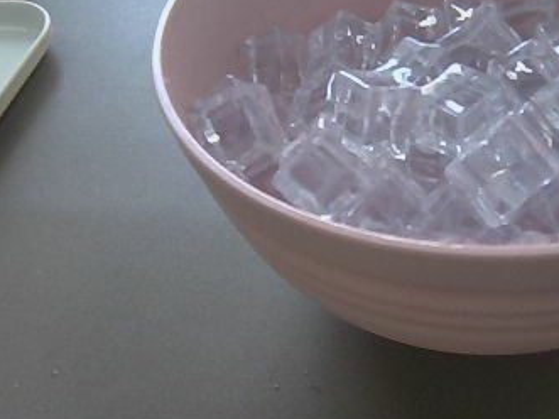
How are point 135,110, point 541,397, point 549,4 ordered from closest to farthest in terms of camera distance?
point 541,397 < point 549,4 < point 135,110

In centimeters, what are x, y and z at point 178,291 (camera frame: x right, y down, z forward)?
(-3.8, 3.1, 30.1)

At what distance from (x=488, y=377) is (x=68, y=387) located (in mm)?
145

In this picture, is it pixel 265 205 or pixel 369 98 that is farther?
pixel 369 98

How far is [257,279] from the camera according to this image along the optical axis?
0.996 feet

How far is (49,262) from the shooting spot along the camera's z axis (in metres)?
0.316

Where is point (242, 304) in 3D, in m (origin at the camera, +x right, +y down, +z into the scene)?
(-0.014, 0.036, 0.294)

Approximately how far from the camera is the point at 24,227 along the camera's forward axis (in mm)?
331

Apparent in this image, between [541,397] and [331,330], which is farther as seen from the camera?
[331,330]

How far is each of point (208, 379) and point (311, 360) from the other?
1.43 inches

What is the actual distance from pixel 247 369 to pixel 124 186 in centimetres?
11.1

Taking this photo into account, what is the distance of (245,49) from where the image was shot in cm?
28.6

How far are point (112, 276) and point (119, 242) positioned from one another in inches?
0.71

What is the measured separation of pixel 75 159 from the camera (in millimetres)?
359

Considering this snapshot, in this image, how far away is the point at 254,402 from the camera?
265 millimetres

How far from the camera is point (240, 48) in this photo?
0.285 m

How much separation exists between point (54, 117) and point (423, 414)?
0.226 meters

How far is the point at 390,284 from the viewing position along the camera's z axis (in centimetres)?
18.9

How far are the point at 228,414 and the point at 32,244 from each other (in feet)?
0.379

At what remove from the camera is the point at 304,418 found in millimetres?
259

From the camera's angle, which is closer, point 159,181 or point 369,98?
point 369,98

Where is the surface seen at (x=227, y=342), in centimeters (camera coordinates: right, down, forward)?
(-1.9, 4.8, 28.3)

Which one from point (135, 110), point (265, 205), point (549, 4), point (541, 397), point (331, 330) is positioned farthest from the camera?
point (135, 110)
